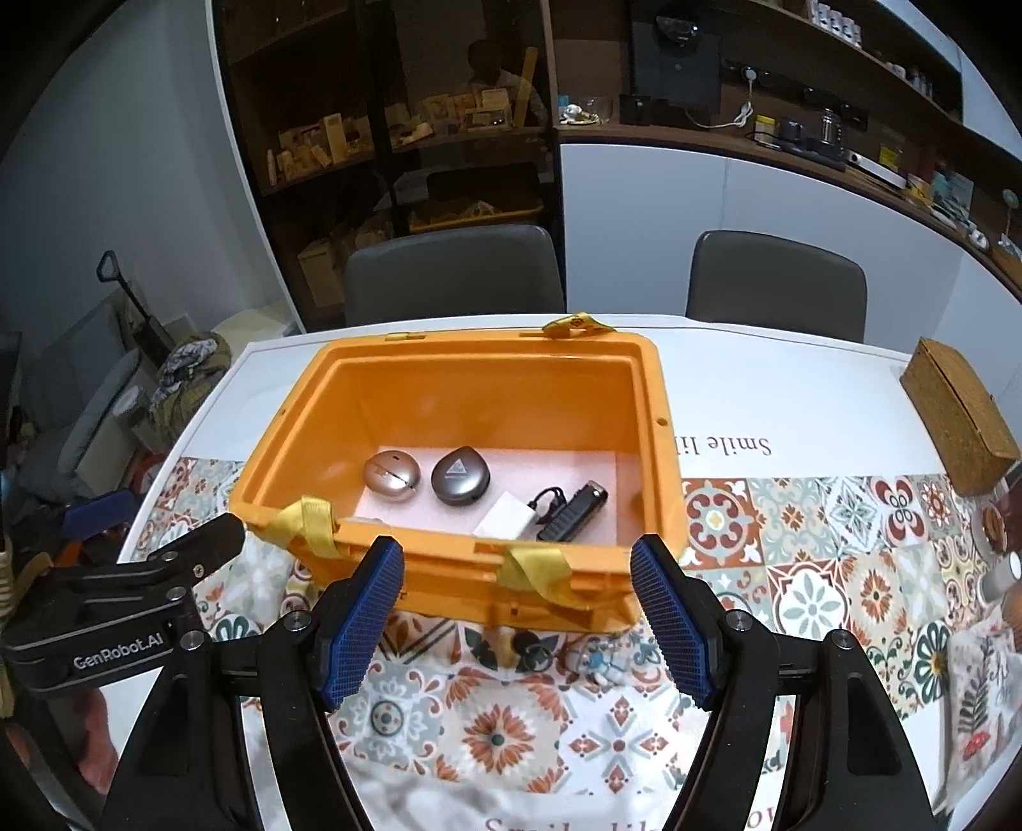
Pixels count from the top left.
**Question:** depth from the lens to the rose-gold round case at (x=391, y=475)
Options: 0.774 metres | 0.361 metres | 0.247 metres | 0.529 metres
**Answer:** 0.361 metres

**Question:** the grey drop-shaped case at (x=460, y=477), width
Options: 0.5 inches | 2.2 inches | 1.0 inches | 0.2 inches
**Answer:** 2.2 inches

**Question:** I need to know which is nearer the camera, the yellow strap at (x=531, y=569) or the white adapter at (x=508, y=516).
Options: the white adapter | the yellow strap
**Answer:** the yellow strap

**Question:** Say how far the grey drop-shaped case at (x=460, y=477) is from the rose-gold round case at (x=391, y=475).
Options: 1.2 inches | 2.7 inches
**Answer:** 2.7 inches

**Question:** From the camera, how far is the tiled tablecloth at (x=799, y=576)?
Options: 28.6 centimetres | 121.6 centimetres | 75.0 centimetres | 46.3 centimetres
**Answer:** 28.6 centimetres

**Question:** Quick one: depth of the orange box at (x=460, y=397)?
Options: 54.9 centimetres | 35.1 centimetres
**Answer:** 35.1 centimetres

